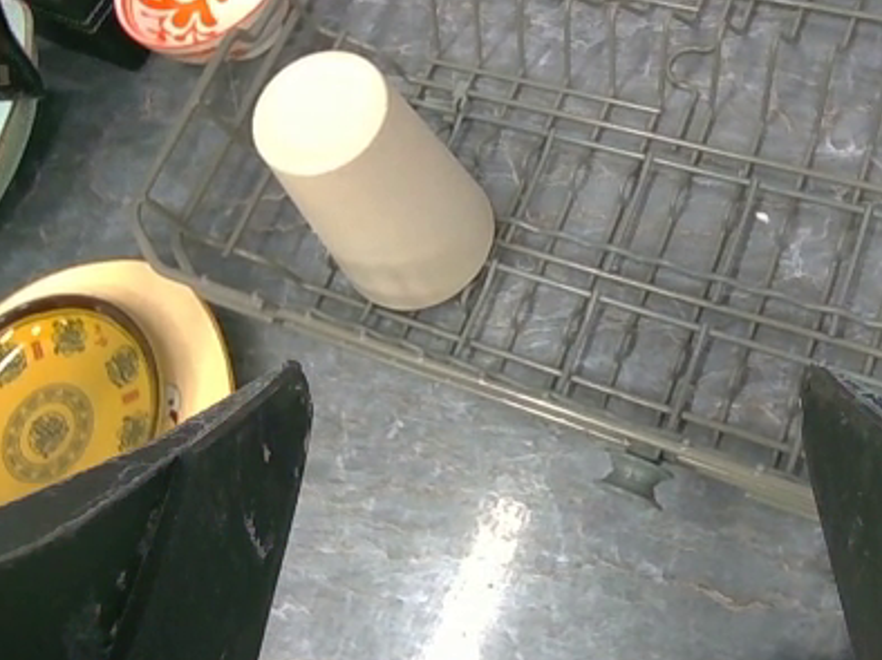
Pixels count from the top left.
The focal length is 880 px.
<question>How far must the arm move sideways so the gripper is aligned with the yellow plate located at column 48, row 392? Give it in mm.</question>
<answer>Left: 286 millimeters</answer>
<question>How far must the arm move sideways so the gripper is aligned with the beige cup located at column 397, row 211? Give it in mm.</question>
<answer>Left: 71 millimeters</answer>
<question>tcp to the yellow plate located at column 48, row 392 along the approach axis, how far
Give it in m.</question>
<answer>Around 0.185 meters</answer>
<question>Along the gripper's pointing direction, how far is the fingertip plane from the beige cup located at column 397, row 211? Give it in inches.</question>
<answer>Around 7.6 inches</answer>
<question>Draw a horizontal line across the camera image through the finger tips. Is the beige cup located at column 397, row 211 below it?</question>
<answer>No</answer>
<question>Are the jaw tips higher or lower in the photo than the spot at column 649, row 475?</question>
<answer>Higher</answer>
